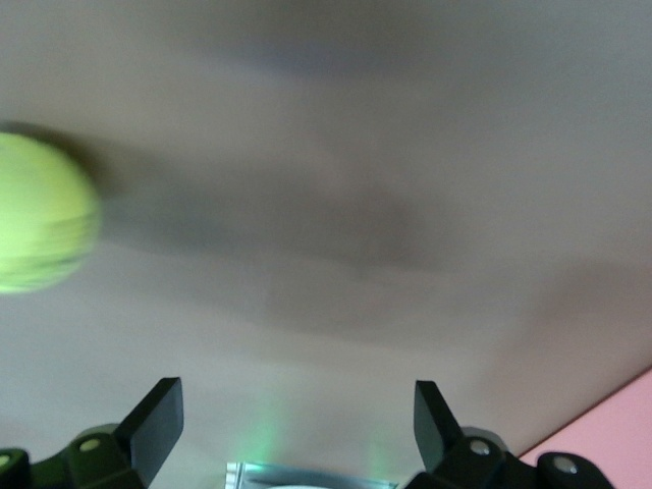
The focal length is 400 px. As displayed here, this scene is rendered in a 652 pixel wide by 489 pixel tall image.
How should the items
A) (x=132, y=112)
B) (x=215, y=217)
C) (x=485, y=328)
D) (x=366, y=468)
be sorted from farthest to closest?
(x=366, y=468), (x=485, y=328), (x=215, y=217), (x=132, y=112)

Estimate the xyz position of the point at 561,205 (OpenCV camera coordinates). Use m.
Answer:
(0.107, -0.019, 0.180)

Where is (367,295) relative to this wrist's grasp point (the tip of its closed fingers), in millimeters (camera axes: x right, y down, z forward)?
(33, -31, 65)

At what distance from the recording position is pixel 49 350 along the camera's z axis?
29.0 centimetres

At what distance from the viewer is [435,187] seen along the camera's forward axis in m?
0.178

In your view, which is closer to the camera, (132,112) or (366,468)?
(132,112)

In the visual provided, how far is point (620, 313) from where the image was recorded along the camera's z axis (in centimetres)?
22.6

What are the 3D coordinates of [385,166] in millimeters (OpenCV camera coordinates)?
(25, -35, 172)

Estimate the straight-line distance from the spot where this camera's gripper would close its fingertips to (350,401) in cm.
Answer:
16.7

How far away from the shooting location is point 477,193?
17.9 centimetres

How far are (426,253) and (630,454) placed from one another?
0.211 metres

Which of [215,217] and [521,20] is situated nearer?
[521,20]

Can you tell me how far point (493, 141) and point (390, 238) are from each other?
0.066 meters

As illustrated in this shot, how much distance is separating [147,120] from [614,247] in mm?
226

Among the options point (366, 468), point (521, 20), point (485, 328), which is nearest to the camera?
point (521, 20)

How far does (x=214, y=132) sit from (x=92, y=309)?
162 millimetres

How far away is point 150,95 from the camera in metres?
0.157

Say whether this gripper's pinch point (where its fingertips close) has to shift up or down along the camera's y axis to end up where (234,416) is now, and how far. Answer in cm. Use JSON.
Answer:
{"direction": "down", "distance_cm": 9.0}

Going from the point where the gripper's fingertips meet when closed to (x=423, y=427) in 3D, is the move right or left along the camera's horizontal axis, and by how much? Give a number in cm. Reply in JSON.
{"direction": "right", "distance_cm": 4.3}

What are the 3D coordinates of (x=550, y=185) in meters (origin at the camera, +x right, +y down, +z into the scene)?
(0.098, -0.027, 0.173)

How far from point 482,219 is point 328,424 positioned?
9.53 inches

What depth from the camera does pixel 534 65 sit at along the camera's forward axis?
0.141 m

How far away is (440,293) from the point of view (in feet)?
0.735

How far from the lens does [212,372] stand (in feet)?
0.973

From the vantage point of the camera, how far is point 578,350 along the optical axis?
0.826 feet

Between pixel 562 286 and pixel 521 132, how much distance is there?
0.102 m

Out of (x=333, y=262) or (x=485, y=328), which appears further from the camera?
(x=485, y=328)
